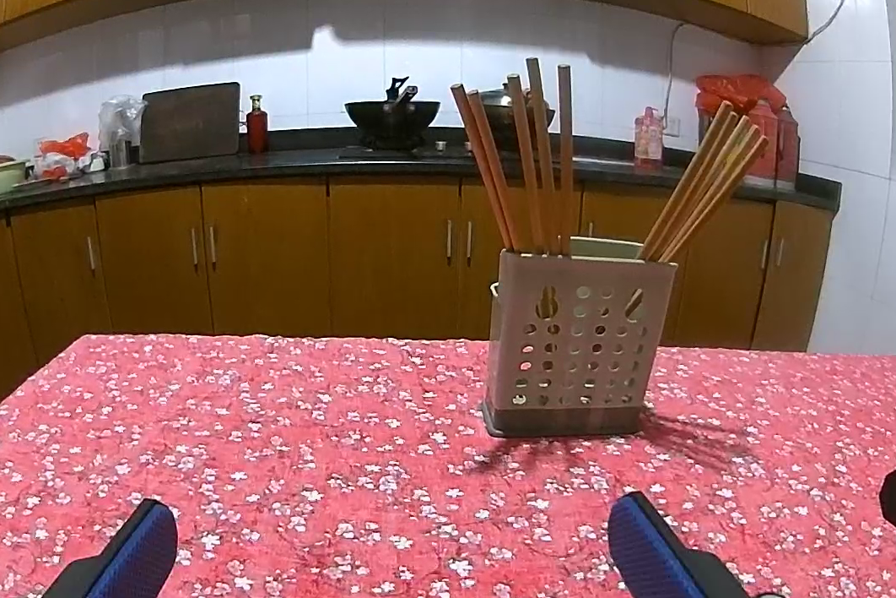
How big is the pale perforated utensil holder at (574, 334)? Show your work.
Actual size ≈ 15.5 cm
Edges: (571, 435), (587, 238)
Size in pixels = √((587 − 571)² + (435 − 238)²) = 198 px
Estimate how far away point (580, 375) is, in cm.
37.5
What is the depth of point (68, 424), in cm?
38.7
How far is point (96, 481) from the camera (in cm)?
32.1
